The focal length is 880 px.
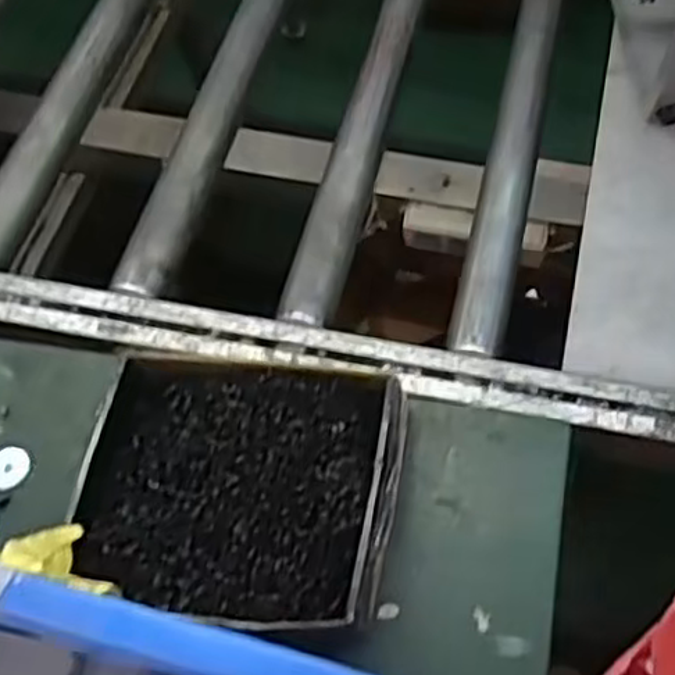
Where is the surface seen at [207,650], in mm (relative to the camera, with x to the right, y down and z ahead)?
(-57, 145, 463)

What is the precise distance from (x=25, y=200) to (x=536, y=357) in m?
0.837

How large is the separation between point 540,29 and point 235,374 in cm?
48.5

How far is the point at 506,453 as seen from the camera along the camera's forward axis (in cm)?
67.7

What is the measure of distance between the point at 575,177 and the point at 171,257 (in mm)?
509

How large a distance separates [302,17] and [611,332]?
4.406 ft

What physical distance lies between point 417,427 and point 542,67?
15.88 inches

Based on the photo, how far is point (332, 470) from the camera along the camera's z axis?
24.95 inches

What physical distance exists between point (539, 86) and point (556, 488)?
15.92 inches

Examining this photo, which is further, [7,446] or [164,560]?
[7,446]

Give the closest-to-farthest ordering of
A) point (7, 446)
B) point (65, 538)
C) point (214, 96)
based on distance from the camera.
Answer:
1. point (65, 538)
2. point (7, 446)
3. point (214, 96)

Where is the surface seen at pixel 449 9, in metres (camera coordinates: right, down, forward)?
(0.229, -0.683, 1.739)

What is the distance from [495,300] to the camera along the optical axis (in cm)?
75.1

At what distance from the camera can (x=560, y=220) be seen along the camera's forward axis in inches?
39.75

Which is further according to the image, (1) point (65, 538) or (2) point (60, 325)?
(2) point (60, 325)

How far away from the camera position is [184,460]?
25.74 inches

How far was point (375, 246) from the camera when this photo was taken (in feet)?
4.817

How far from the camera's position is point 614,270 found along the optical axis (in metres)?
0.724

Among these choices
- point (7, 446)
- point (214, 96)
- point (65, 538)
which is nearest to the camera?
point (65, 538)

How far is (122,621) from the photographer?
1.545 ft

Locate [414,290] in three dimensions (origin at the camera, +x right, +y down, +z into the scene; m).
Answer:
(0.135, -0.083, 1.508)

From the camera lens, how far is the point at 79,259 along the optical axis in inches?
44.07
